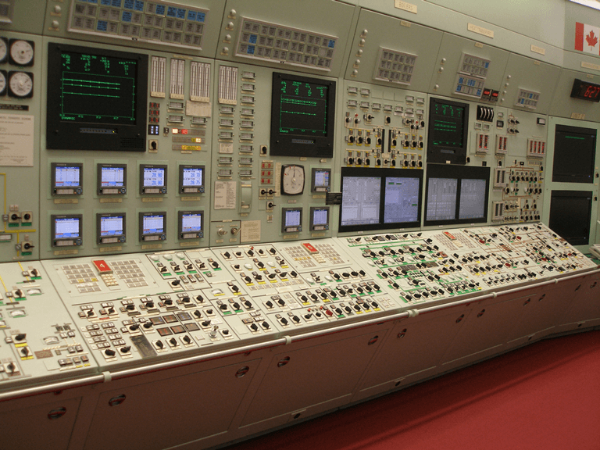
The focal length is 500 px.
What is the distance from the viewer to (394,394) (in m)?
4.01

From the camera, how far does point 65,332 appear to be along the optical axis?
228 centimetres

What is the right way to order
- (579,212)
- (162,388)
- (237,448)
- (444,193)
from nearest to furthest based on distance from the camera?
(162,388)
(237,448)
(444,193)
(579,212)

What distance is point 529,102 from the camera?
17.7 ft

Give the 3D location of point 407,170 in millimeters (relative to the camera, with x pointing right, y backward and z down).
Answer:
(952, -4449, -481)

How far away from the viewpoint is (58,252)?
9.14ft

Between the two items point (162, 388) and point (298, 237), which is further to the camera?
point (298, 237)

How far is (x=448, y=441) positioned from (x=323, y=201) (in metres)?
1.91

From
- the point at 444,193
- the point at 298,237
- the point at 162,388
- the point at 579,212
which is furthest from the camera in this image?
the point at 579,212

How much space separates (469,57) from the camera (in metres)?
4.57

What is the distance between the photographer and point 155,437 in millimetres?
2525

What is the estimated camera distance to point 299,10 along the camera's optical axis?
11.0ft

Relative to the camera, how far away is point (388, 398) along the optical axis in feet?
12.9

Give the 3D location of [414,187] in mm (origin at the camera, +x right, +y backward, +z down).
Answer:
(1033, -4531, -335)

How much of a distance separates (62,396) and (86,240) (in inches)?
41.0

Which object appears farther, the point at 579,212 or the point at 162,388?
the point at 579,212

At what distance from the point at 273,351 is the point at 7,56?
6.69 feet

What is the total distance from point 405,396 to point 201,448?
1.84 metres

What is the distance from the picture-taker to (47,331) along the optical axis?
2254mm

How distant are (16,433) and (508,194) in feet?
16.3

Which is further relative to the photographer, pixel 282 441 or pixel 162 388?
pixel 282 441

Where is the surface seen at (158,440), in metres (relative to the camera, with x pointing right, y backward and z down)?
(-0.72, -2.55, 1.09)

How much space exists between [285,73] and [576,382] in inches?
144
